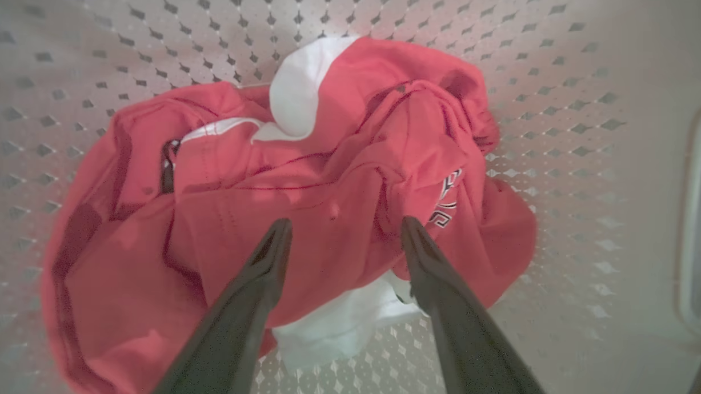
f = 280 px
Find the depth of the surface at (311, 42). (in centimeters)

14.3 cm

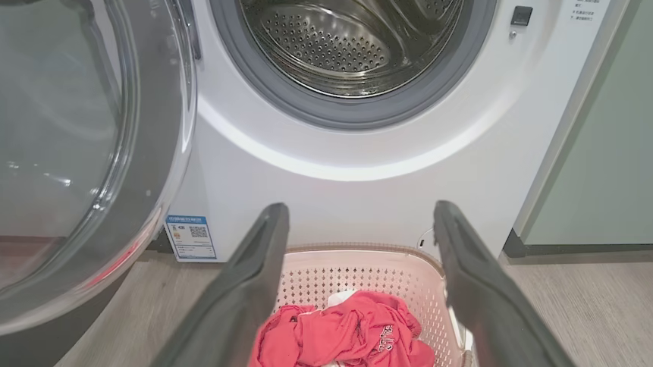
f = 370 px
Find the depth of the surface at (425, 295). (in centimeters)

59.1 cm

